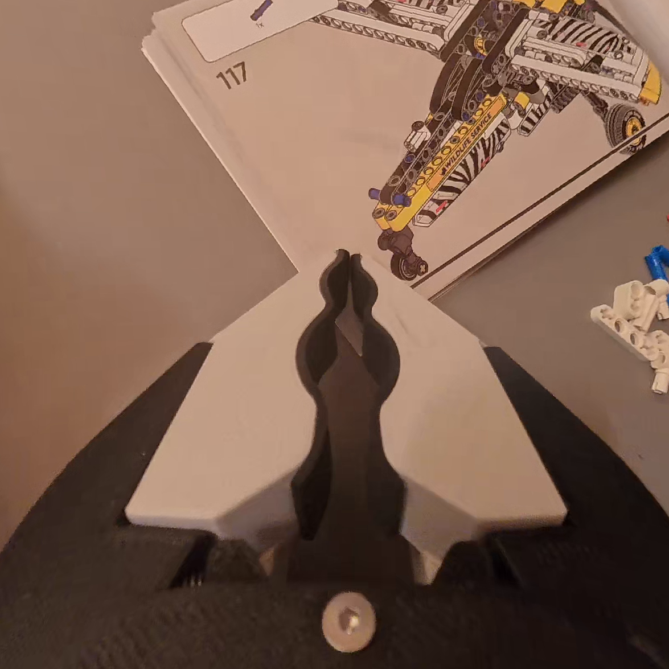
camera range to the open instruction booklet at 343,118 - 15.8 centimetres
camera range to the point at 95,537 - 6.6 centimetres
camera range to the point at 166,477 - 7.3 centimetres
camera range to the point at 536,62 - 16.8 centimetres
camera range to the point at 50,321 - 13.2 centimetres
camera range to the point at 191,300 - 14.2 centimetres
